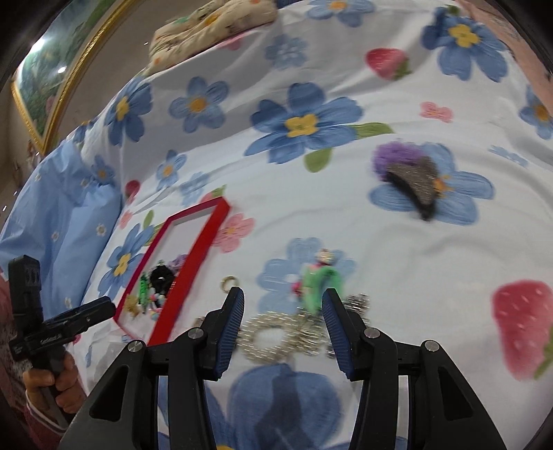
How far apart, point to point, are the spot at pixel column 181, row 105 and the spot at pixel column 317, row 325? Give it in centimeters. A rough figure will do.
62 centimeters
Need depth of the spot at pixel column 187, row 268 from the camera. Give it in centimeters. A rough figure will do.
29 centimeters
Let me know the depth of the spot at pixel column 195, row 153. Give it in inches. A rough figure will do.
22 inches
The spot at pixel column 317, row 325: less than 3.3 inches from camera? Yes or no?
No
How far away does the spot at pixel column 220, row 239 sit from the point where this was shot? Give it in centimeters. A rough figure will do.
34 centimeters
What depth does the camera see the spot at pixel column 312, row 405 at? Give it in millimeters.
119 millimeters
